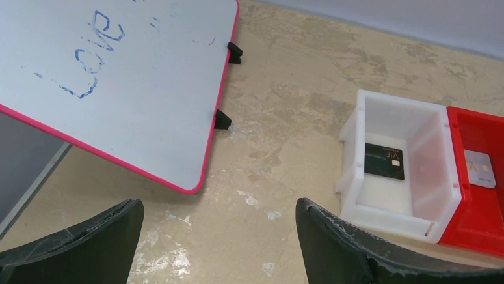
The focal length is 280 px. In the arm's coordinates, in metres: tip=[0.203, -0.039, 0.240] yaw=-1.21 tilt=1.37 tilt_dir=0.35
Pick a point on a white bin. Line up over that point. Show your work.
White bin: pixel (411, 195)
Where the gripper would land: (220, 274)
Gap right in the picture ≈ 0.270 m
Gap up in the picture ≈ 0.102 m
Picture right, in the arm's axes = (cos(yaw), sin(yaw)) = (cos(-1.21), sin(-1.21)) = (0.353, -0.936)
Picture up, in the arm's axes = (-sin(yaw), cos(yaw)) = (0.936, 0.353)
Move = gap right × picture right + gap up × picture up = 0.270 × (0.353, -0.936) + 0.102 × (0.936, 0.353) = (0.191, -0.217) m
Goal = tip + move = (0.203, -0.039) + (0.191, -0.217) = (0.394, -0.256) m
Distance to move = √(0.191² + (-0.217)²) = 0.289 m
Lined up before the move (within 0.02 m)? 0.289 ≥ 0.02, so no
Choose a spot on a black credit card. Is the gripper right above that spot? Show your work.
Black credit card: pixel (384, 164)
Where the gripper would land: (220, 274)
Gap right in the picture ≈ 0.242 m
Gap up in the picture ≈ 0.152 m
Picture right, in the arm's axes = (cos(yaw), sin(yaw)) = (cos(-1.21), sin(-1.21)) = (0.353, -0.936)
Picture up, in the arm's axes = (-sin(yaw), cos(yaw)) = (0.936, 0.353)
Move = gap right × picture right + gap up × picture up = 0.242 × (0.353, -0.936) + 0.152 × (0.936, 0.353) = (0.228, -0.173) m
Goal = tip + move = (0.203, -0.039) + (0.228, -0.173) = (0.431, -0.212) m
Distance to move = √(0.228² + (-0.173)²) = 0.286 m
Lined up (within 0.02 m)? 0.286 ≥ 0.02, so no
